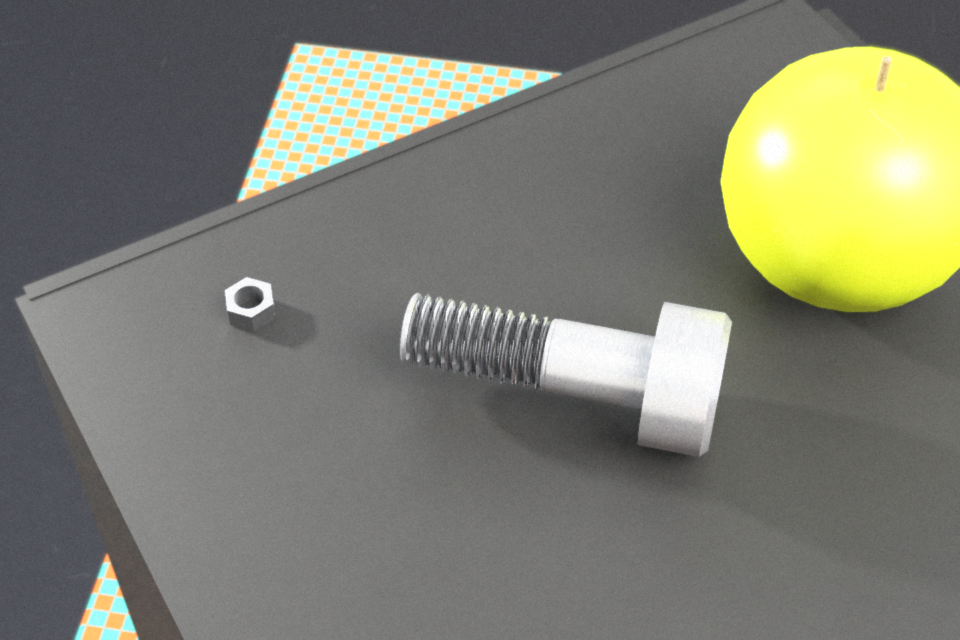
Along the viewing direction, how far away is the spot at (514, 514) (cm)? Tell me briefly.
Close to 41 centimetres.

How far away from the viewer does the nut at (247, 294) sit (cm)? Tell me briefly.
Estimated at 46 centimetres.

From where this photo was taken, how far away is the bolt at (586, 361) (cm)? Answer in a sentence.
The camera is 41 centimetres from the bolt at (586, 361).

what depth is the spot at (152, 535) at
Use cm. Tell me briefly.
41 centimetres.

